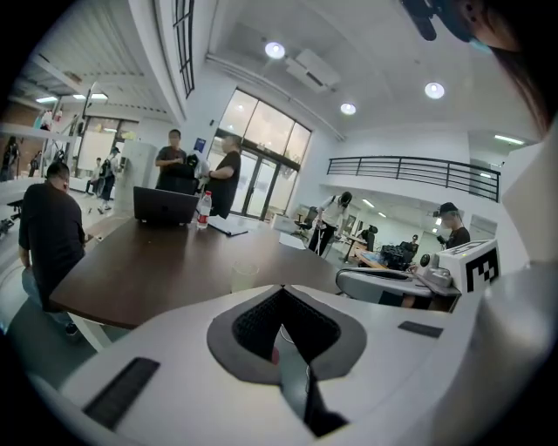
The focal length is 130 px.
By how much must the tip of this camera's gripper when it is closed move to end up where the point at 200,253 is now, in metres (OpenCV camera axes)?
(-0.335, 0.082, 0.377)

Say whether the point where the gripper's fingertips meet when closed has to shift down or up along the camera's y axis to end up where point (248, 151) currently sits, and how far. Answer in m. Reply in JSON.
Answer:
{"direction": "up", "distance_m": 2.329}

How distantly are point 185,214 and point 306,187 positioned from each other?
4720 mm

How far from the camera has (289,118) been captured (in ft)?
13.719

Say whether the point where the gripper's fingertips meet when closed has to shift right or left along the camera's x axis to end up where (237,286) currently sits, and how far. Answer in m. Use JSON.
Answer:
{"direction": "left", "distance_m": 0.127}

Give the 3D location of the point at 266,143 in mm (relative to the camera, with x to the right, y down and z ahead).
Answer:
(-479, -2633, 4102)

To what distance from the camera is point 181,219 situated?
599 mm

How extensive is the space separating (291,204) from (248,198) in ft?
5.130

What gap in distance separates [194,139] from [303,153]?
379.2 centimetres

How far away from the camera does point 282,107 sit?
12.511ft

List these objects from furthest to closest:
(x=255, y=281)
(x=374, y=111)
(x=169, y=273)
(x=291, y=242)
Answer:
(x=374, y=111), (x=291, y=242), (x=255, y=281), (x=169, y=273)

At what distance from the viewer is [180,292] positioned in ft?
0.908

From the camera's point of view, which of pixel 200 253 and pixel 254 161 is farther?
pixel 254 161

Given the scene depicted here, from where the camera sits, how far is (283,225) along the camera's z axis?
4.353m

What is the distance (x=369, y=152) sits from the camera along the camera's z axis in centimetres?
373.7

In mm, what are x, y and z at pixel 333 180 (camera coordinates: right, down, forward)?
(2069, -1549, 4822)

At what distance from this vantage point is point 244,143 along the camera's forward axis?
3.785m

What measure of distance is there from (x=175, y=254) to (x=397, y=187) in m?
4.621

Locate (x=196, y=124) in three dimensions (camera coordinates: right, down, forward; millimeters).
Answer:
(-2286, -2633, 2757)

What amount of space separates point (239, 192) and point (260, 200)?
79.6cm

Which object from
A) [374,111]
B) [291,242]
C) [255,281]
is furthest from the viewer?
[374,111]

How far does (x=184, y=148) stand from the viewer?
9.224 feet

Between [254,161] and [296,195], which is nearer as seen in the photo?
[254,161]

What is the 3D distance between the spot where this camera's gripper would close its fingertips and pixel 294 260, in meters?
0.646

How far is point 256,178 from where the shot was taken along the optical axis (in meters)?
4.345

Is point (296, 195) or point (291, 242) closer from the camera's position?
point (291, 242)

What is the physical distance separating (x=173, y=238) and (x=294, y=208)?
14.874 ft
